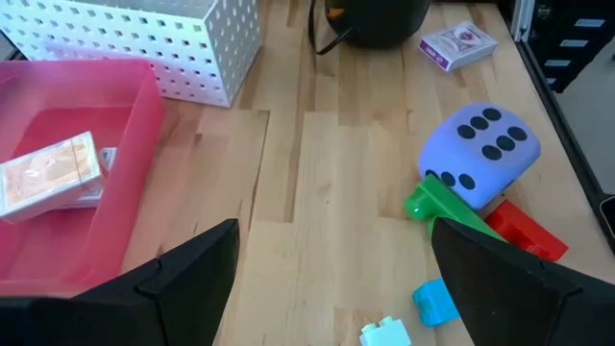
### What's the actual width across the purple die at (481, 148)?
around 9.0 centimeters

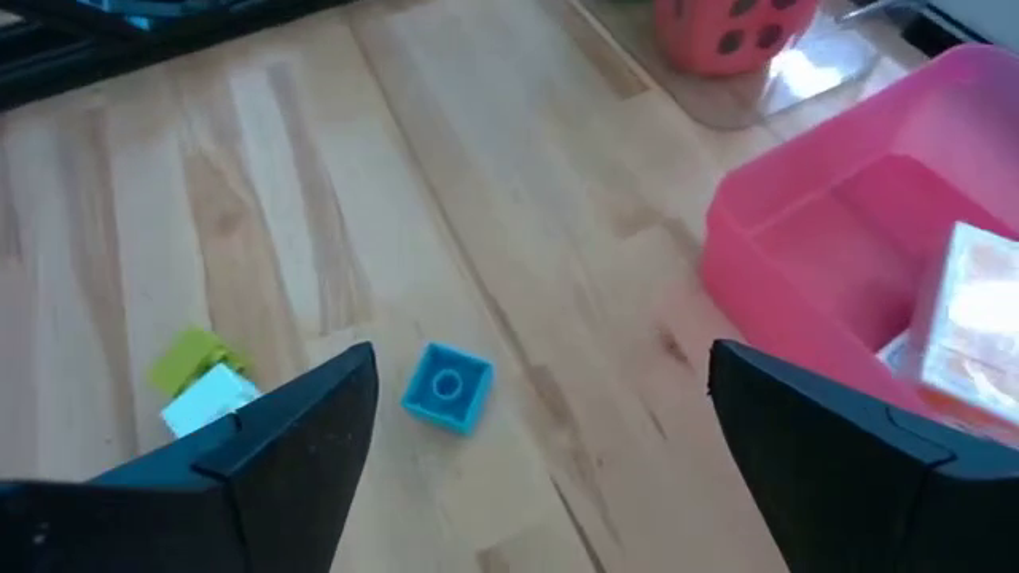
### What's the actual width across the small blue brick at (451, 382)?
around 3.5 centimeters

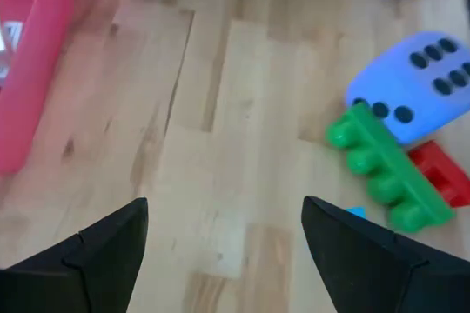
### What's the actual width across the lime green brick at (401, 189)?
around 4.4 centimeters

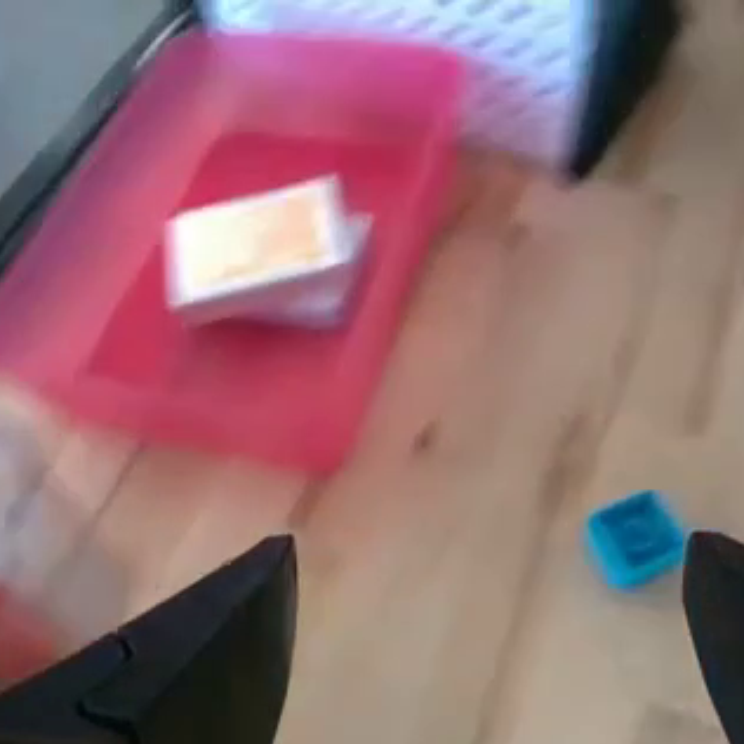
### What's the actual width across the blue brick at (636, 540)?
around 4.0 centimeters

